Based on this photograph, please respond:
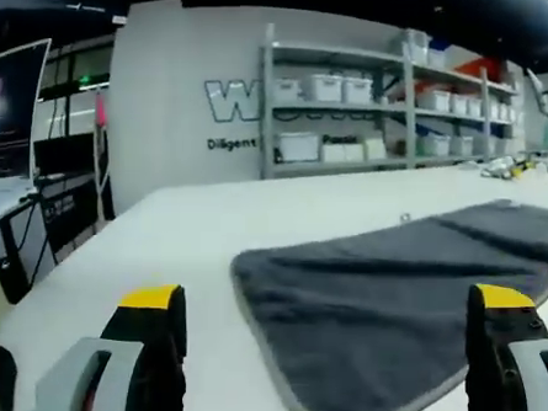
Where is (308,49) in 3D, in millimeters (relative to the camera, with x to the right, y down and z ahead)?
(270, -1421, 2087)

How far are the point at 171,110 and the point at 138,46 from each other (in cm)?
88.5

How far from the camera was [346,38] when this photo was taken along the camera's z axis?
8.770 ft

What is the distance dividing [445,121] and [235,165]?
10.122 feet

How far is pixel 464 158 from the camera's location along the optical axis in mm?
2698

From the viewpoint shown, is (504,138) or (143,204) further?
(504,138)

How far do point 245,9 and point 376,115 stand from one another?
2101 millimetres

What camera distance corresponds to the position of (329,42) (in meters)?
2.656

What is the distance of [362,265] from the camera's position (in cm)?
31.0

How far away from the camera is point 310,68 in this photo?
263.5cm

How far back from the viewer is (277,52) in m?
2.181

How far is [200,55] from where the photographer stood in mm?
2455

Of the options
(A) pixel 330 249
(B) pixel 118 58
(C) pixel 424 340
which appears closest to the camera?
(C) pixel 424 340

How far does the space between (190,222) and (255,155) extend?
89.11 inches

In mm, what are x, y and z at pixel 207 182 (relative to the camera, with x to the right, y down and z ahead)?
(-719, -229, 2752)

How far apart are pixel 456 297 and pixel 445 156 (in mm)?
3150

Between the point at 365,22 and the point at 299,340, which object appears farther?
the point at 365,22

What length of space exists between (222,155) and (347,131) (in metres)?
1.485

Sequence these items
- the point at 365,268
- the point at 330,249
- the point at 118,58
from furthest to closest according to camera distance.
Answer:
the point at 118,58 > the point at 330,249 > the point at 365,268

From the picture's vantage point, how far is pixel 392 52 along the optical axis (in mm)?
2579

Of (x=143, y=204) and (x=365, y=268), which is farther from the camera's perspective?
(x=143, y=204)

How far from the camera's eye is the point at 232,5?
238.8cm

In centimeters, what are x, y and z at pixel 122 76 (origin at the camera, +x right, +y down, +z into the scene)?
(-172.9, -129.0, 225.9)
